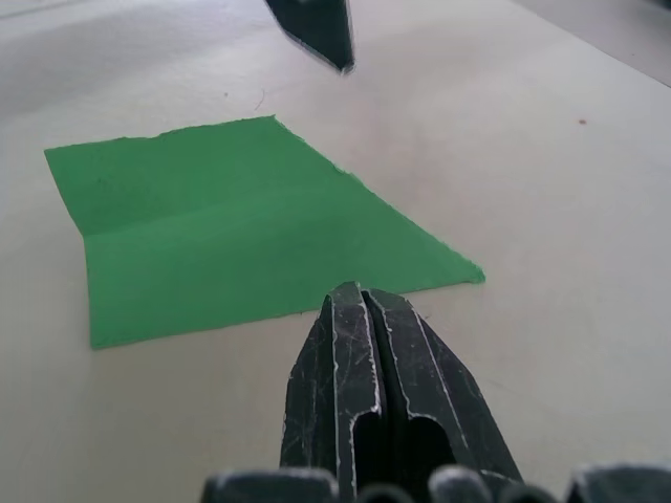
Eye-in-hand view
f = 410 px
1. What's the as-the-crow-flies distance from pixel (387,274) to pixel (455,268)? [metres] Roughly is fine.
0.03
2. What's the as-the-crow-flies distance from pixel (490,280) to pixel (428,194)? [metres] Roughly is fine.
0.05
3. What's the as-the-crow-flies distance from pixel (192,352) to pixel (630,60)? [metres] Roughly is fine.
0.30
4. Ranking pixel (192,352) and pixel (273,107) by distance from the camera, which comes out farther?
pixel (273,107)
